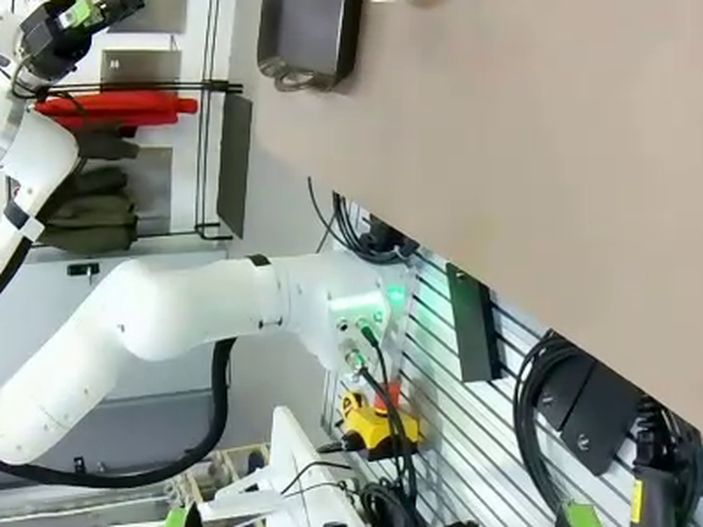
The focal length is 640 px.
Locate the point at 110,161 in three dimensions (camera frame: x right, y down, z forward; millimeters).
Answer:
(-1693, -747, 4268)

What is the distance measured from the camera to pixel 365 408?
906mm

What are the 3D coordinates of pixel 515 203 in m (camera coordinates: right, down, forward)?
(0.121, -0.046, 0.466)

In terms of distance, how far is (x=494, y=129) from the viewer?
483 mm

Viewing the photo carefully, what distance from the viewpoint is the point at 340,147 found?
2.368 feet

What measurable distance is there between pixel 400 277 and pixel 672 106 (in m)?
0.58

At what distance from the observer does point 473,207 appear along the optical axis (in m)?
0.51

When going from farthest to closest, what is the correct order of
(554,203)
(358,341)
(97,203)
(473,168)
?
1. (97,203)
2. (358,341)
3. (473,168)
4. (554,203)

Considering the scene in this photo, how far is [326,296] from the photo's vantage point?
2.962 feet

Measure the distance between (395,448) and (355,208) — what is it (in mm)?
361

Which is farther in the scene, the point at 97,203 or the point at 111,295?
the point at 97,203

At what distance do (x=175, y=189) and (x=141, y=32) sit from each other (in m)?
1.17

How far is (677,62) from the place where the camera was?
12.84 inches

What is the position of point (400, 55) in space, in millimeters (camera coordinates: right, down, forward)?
(46, -203, 600)

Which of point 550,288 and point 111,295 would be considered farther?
point 111,295

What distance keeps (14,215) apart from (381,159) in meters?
0.53

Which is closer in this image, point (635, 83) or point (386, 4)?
point (635, 83)

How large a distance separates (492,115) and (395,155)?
15.1 cm

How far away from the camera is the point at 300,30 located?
79.8 cm

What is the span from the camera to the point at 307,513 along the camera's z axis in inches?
42.09

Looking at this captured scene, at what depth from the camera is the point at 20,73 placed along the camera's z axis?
0.71 meters

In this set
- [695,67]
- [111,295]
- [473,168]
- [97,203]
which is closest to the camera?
[695,67]

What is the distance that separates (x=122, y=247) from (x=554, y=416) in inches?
159.25
